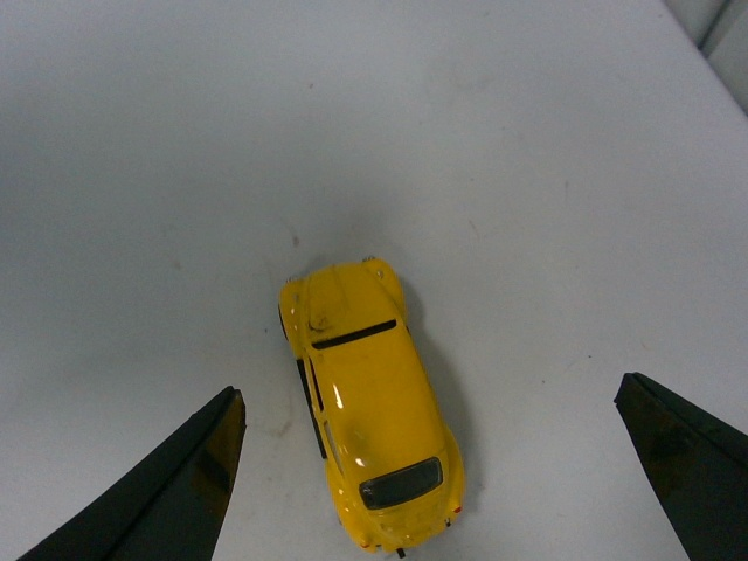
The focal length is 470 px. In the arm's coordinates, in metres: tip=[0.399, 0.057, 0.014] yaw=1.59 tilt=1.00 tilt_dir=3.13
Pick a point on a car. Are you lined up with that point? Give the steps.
Car: at (388, 444)
Where the gripper would land if lowered vertically: (387, 436)
Offset right in the picture ≈ 0.000 m
Offset up in the picture ≈ -0.002 m
Picture right, in the arm's axes = (cos(yaw), sin(yaw)) = (cos(1.59), sin(1.59)) = (-0.019, 1.000)
Picture up, in the arm's axes = (-sin(yaw), cos(yaw)) = (-1.000, -0.019)
Move = offset right × picture right + offset up × picture up = 0.000 × (-0.019, 1.000) + (-0.002) × (-1.000, -0.019) = (0.002, 0.000) m
Goal = tip + move = (0.399, 0.057) + (0.002, 0.000) = (0.401, 0.057) m
Distance to move = √(0.002² + 0.000²) = 0.002 m
Lined up (within 0.02 m)? 0.002 < 0.02, so yes
